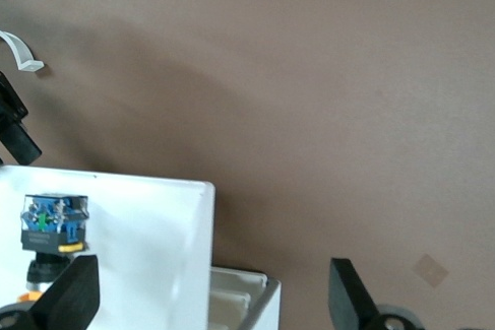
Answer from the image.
Q: State the lateral offset of the button at 53,234 with respect to the gripper tips.
A. 12 centimetres to the right B. 12 centimetres to the left
A: B
Q: How much more must the gripper move forward for its fingers to be level with the button at 53,234?
A. 11 centimetres B. 22 centimetres
A: A
